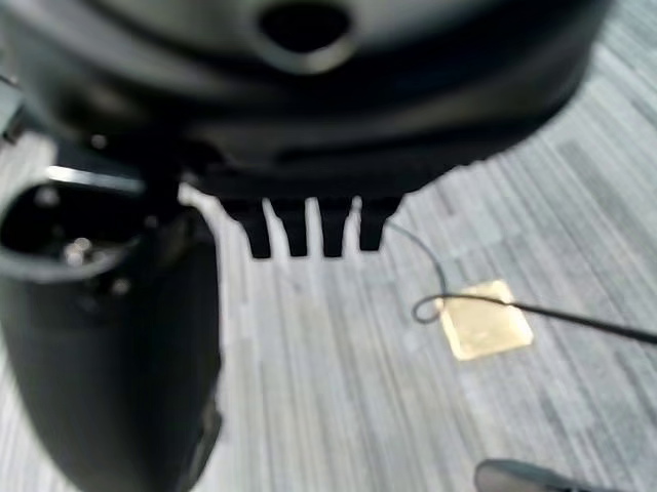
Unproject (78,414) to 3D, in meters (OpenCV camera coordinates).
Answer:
(-0.059, 0.037, 0.073)

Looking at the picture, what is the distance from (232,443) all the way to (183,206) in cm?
91.8

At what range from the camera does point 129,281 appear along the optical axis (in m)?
0.066

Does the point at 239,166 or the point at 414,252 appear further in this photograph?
the point at 414,252

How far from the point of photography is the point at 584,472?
51.9 cm

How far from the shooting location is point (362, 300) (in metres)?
0.791

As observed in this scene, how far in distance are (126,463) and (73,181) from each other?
0.073 metres

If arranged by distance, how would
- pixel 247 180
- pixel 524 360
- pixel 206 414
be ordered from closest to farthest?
pixel 247 180 → pixel 206 414 → pixel 524 360

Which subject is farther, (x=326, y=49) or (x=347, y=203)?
(x=347, y=203)

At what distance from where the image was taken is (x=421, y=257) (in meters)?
0.773

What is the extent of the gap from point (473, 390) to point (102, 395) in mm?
701

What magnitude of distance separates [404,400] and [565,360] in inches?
12.65

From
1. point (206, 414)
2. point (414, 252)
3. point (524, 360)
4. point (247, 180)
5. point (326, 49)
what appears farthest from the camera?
point (414, 252)

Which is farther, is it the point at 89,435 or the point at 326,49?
the point at 89,435

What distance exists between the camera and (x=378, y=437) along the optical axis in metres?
0.671

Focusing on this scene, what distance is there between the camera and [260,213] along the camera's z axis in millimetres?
118

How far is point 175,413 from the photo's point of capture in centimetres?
8.6

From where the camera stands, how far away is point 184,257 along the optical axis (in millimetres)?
80

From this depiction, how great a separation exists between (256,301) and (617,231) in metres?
0.898

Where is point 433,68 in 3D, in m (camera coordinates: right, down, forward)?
(0.015, -0.028, 0.045)

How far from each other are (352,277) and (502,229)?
0.382 meters

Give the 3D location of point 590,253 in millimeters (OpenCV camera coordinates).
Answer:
(552, -5, 650)

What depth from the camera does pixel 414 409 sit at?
0.661m
